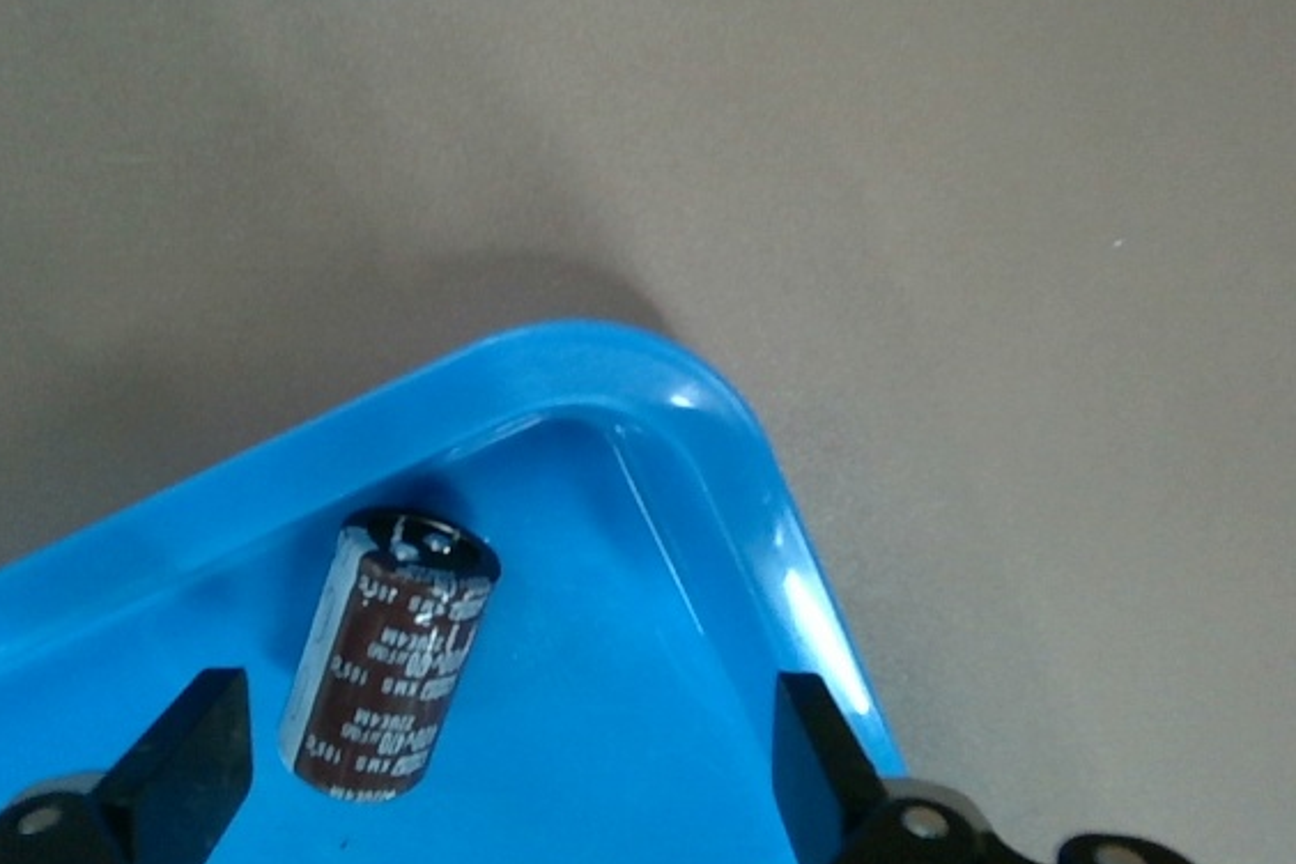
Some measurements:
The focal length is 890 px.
1. In the real world, how wide is the capacitor? Report lengths in cm.
2.7 centimetres
2. Along whichever side is longest, how long is the capacitor? Report lengths in cm.
5.1 centimetres
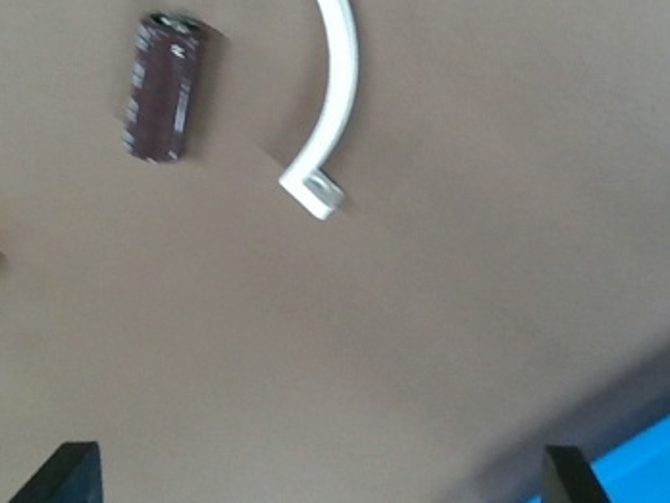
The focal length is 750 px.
3. In the real world, how wide is the dark brown capacitor at x=172, y=41? Report lengths in cm.
2.6 centimetres
4. Along whichever side is longest, how long is the dark brown capacitor at x=172, y=41? Report lengths in cm.
6.5 centimetres
